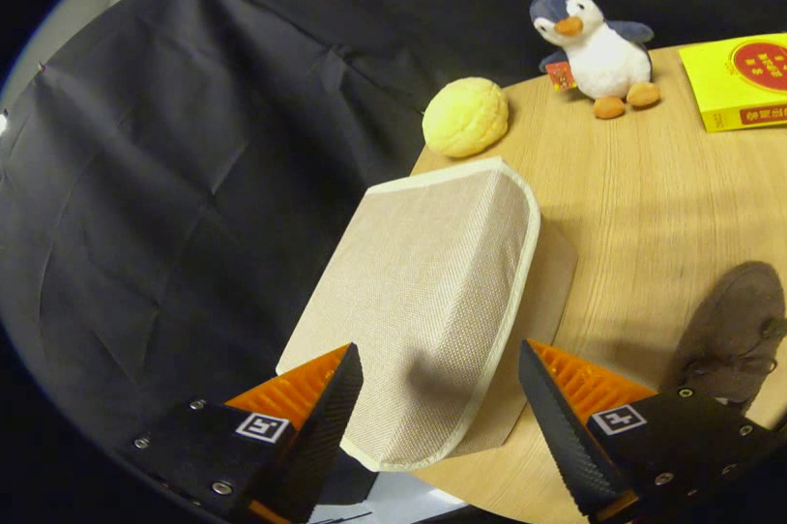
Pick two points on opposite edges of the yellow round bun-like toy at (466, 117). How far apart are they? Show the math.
True span ≈ 14.5 cm
Endpoints: (423, 117), (507, 117)
Apparent span = 507 − 423 = 84 px
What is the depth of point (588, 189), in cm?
37.4
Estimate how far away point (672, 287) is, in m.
0.239
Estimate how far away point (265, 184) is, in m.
0.759
